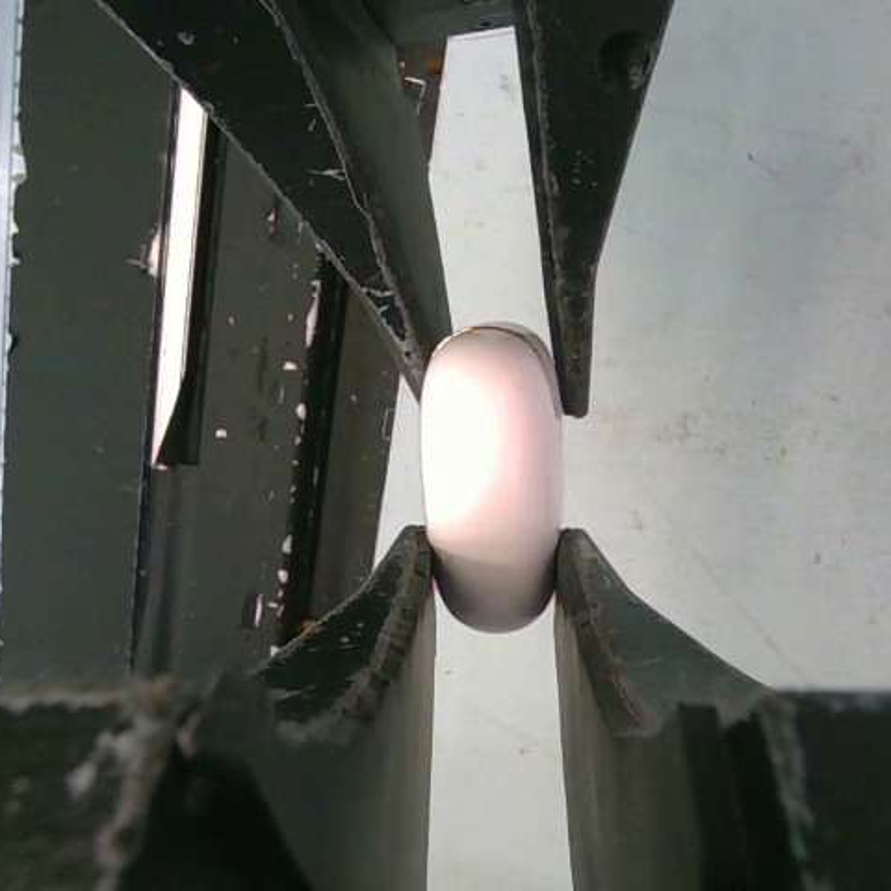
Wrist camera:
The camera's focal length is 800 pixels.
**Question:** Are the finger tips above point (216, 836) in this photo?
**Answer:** Yes.

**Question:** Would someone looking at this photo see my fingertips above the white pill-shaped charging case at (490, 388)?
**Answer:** No.

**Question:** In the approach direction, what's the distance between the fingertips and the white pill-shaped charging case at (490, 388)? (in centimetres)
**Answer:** Approx. 0.9 centimetres.

